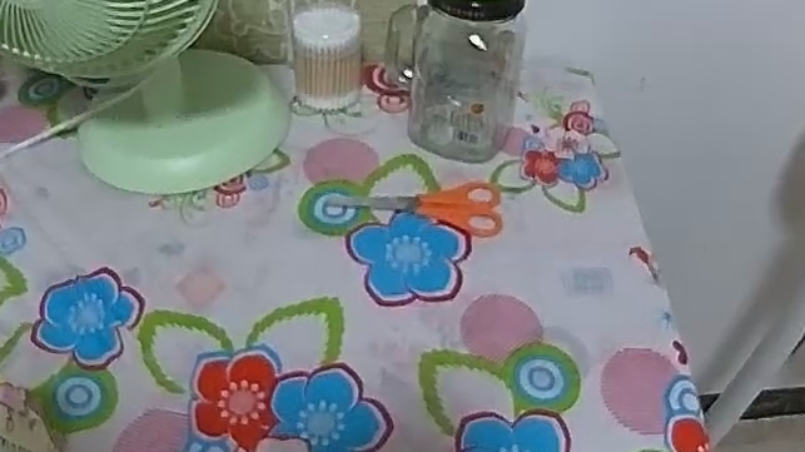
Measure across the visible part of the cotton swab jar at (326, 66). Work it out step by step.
Real size ≈ 8.8 cm
Opposite edges: (326, 5), (326, 110)
Size in the image = 110 - 5 = 105 px
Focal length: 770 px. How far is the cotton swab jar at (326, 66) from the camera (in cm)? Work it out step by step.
Depth = focal length × real size / size in the image = 770 × 8.8 / 105 = 64.5 cm
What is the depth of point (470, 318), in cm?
48.9
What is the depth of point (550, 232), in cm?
53.9
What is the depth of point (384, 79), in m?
0.67
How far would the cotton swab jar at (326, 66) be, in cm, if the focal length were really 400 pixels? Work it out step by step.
Depth = focal length × real size / size in the image = 400 × 8.8 / 105 = 33.5 cm
